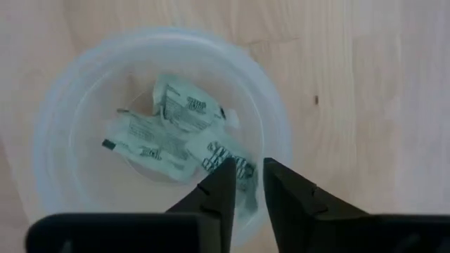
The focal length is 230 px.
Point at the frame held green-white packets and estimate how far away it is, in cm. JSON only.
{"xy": [165, 133], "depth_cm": 12.0}
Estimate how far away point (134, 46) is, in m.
0.128
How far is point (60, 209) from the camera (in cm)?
13.1
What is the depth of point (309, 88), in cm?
16.6
